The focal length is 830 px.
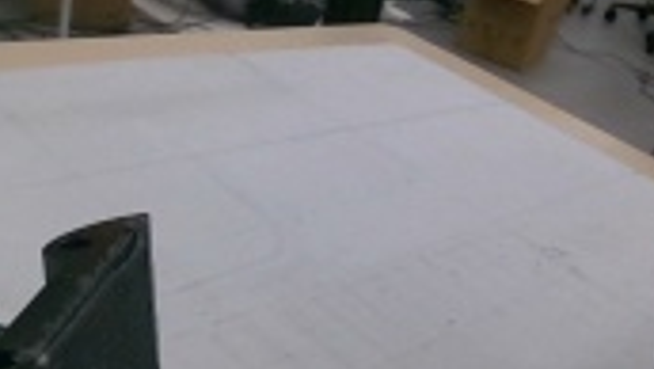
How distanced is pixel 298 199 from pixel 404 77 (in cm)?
26.3

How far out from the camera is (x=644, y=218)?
54.7 cm

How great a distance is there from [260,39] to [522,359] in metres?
0.395

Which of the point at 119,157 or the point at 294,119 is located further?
the point at 294,119

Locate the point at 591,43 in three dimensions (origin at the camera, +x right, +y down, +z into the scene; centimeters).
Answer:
(124.4, -65.8, 392.5)

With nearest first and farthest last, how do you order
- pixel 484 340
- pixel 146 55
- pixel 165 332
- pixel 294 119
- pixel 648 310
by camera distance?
pixel 165 332 < pixel 484 340 < pixel 648 310 < pixel 294 119 < pixel 146 55

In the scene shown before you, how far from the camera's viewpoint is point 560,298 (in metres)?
0.428

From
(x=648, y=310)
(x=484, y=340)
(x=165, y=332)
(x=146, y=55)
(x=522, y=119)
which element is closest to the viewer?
(x=165, y=332)

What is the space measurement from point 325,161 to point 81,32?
2.129 m

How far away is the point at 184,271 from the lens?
368 millimetres

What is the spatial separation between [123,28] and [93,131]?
2.145m

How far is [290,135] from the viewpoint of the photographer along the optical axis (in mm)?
527

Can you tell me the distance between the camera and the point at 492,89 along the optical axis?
28.29 inches

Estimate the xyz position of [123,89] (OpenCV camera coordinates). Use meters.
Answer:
(-0.129, -0.059, 0.527)

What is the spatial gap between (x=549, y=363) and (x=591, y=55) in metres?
3.585

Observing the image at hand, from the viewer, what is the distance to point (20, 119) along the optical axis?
1.506 feet

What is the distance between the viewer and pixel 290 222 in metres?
0.430

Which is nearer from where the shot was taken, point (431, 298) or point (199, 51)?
point (431, 298)

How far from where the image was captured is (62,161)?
1.406 ft

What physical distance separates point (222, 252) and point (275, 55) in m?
0.299

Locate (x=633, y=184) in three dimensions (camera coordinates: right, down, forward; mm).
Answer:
(222, 1, 599)

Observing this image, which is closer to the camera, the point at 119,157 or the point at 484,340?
the point at 484,340

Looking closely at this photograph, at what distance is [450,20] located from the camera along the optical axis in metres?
3.618
